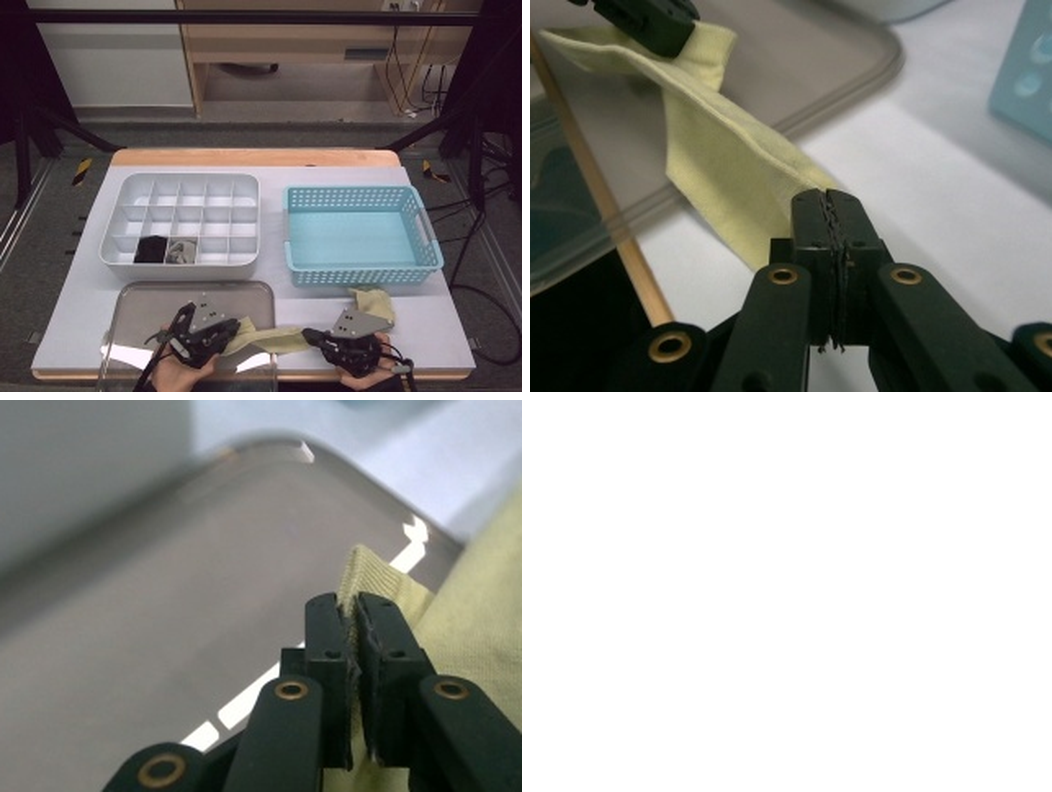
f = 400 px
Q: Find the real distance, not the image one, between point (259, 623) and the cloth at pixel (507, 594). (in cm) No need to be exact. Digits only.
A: 8
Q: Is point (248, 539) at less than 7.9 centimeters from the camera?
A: Nope.
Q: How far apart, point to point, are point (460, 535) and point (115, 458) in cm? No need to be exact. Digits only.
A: 14
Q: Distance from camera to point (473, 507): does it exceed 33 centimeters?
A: Nope.
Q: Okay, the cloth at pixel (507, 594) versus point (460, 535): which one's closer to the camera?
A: cloth at pixel (507, 594)
